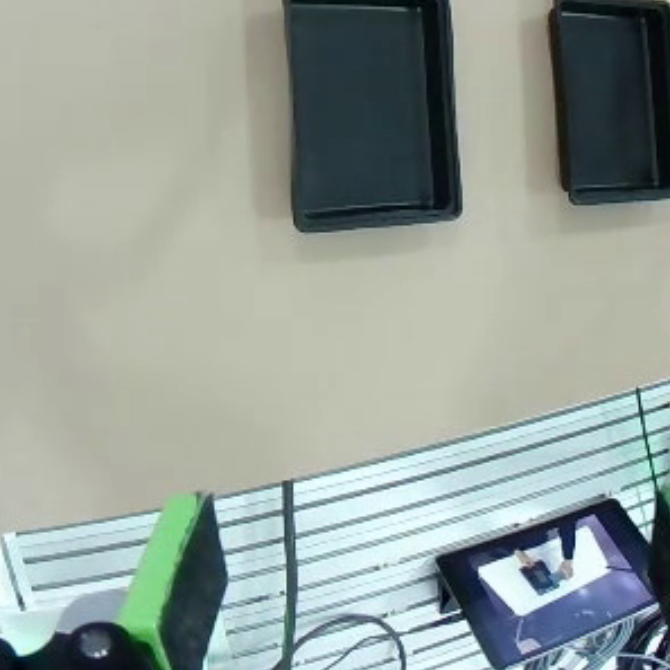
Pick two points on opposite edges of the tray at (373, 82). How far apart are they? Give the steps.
Physical size ≈ 12.8 cm
Edges: (292, 105), (452, 98)
Apparent size = √((452 − 292)² + (105 − 98)²) = 160 px
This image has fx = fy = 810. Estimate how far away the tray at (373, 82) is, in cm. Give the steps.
Depth = focal length × physical size / apparent size = 810 × 12.8 / 160 = 64.8 cm
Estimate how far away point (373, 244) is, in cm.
64.7
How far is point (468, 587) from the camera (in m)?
0.81
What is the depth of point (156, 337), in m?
0.57
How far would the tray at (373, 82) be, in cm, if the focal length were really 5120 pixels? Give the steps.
Depth = focal length × physical size / apparent size = 5120 × 12.8 / 160 = 409.6 cm
